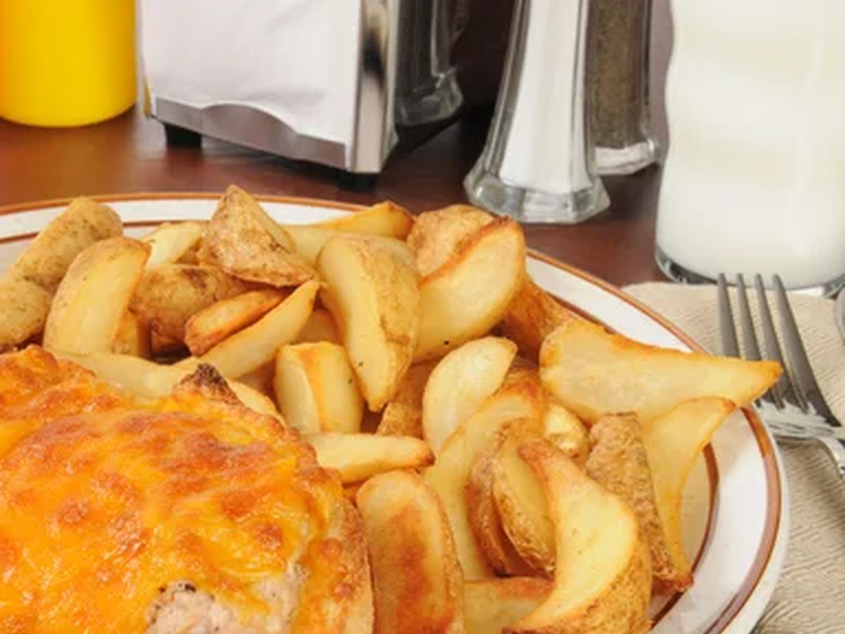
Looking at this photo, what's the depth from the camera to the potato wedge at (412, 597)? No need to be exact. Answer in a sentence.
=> The camera sees the potato wedge at (412, 597) at a depth of 0.53 meters.
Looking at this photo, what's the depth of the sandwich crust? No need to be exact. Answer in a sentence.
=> The camera sees the sandwich crust at a depth of 0.50 meters.
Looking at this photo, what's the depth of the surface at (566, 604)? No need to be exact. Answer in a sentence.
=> The camera sees the surface at (566, 604) at a depth of 0.52 meters.
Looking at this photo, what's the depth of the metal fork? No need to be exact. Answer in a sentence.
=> The camera sees the metal fork at a depth of 0.67 meters.
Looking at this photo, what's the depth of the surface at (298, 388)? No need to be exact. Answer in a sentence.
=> The camera sees the surface at (298, 388) at a depth of 0.60 meters.
